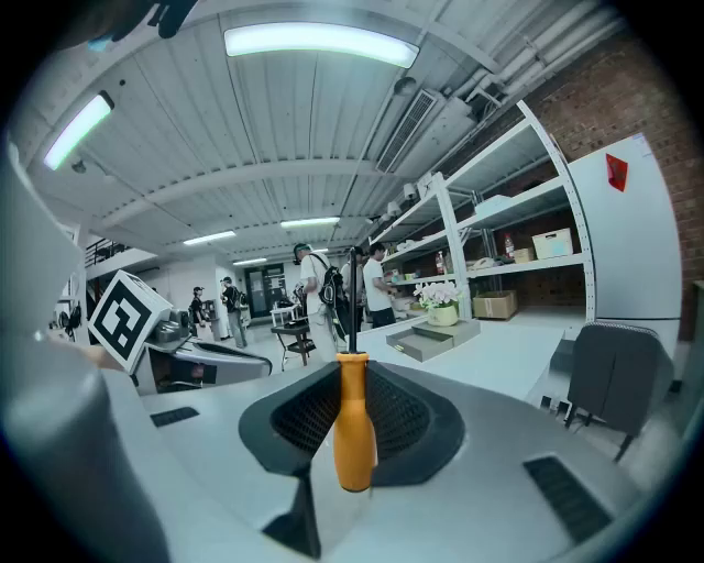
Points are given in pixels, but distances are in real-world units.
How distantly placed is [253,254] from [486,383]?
5756 mm

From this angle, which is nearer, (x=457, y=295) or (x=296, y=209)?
(x=457, y=295)

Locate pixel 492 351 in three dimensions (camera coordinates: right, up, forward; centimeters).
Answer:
(43.8, -22.3, 41.1)

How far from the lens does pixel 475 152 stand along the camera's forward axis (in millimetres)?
1370

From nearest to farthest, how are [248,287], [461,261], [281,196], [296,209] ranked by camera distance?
[461,261], [281,196], [296,209], [248,287]

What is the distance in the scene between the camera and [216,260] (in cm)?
423.6

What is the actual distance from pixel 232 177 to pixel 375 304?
97.73 inches

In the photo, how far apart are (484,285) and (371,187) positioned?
2568mm

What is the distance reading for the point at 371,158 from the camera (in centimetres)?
214.1

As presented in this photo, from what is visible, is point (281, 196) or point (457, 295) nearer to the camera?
point (457, 295)

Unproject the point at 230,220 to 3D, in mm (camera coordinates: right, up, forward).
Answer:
(-2666, 1311, 3016)

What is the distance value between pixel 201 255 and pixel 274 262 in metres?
2.350

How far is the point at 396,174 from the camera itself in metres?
2.115

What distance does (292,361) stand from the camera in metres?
2.452

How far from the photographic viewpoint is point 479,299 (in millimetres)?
1146

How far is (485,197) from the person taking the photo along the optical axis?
1.411m

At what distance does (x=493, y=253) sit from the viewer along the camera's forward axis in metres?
1.452

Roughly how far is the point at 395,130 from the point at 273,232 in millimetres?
3738

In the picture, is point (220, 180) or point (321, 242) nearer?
point (220, 180)

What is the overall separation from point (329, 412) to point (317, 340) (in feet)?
5.741

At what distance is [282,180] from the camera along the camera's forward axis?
2332 millimetres

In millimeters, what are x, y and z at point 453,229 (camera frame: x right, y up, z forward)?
(888, 457, 1309)

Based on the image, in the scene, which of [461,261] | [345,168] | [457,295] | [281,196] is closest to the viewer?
[457,295]
